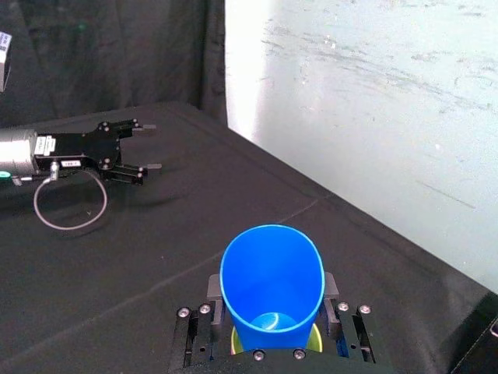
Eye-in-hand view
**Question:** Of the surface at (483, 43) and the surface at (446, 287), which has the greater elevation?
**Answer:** It's the surface at (483, 43).

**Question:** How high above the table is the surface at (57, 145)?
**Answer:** It's 117 mm up.

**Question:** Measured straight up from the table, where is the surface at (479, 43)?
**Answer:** It's 231 mm up.

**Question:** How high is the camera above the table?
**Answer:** It's 300 mm up.

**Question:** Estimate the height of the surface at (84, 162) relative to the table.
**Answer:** Its height is 96 mm.

